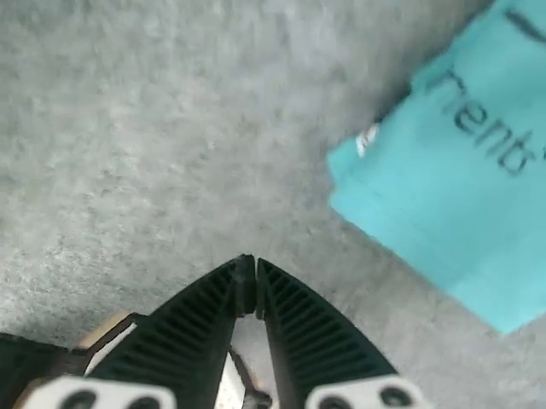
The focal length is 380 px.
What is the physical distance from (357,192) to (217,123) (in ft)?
0.247

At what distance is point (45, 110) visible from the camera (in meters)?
0.188

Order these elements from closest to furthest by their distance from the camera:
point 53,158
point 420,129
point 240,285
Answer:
point 240,285
point 420,129
point 53,158

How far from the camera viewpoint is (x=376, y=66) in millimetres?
169

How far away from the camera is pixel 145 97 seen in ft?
0.596

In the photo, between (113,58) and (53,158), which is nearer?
(113,58)

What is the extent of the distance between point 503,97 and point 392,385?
129 millimetres

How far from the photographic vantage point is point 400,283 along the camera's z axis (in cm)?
22.8

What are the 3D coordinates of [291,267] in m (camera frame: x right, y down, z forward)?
(0.006, 0.037, 0.226)

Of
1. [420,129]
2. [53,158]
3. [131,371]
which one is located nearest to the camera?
[131,371]

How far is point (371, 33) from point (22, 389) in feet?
1.012

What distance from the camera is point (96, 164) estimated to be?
0.658ft

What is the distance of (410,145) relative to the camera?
0.525 ft

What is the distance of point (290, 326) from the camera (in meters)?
0.100

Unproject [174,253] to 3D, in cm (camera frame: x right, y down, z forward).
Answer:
(-6.3, 2.9, 22.6)

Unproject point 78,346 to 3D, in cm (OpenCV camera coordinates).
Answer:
(-14.4, 10.0, 27.2)

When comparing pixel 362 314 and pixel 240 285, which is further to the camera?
pixel 362 314

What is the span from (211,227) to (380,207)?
9.6 centimetres

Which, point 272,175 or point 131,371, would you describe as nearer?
point 131,371

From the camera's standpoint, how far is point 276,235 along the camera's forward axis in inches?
8.50

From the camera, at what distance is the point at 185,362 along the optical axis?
86 mm

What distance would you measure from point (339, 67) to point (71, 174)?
0.485 feet
